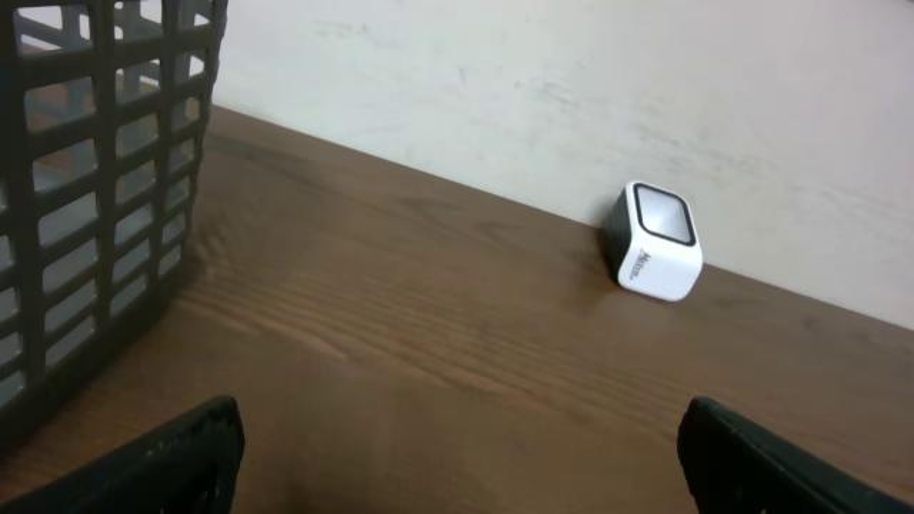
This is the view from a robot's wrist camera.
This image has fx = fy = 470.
The basket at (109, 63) relative to the end effector axis, up/down, as seen from the wrist camera?
A) down by 6.3 cm B) up by 6.3 cm
B
how far is the basket in front of gripper along the direction its pointing
A) 10.1 cm B) 21.1 cm
A
Lateral offset, tool tip to the basket?
A) left by 12.1 cm B) right by 12.1 cm
A
